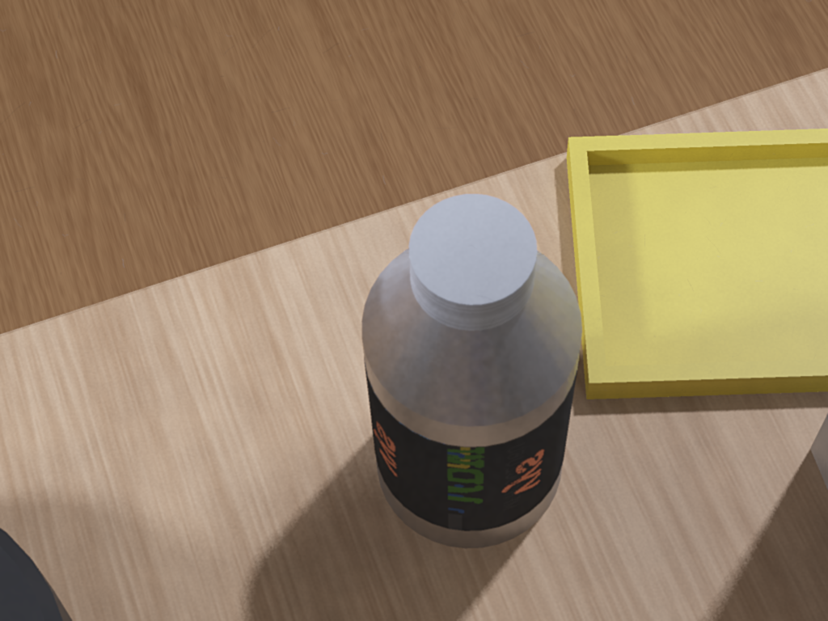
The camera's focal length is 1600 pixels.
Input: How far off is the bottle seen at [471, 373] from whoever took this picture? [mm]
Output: 389 mm
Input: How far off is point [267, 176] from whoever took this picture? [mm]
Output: 1458 mm
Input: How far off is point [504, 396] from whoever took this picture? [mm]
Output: 393 mm
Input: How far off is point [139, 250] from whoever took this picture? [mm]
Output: 1425 mm
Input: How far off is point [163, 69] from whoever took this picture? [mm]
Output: 1518 mm
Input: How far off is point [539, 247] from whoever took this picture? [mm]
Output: 523 mm
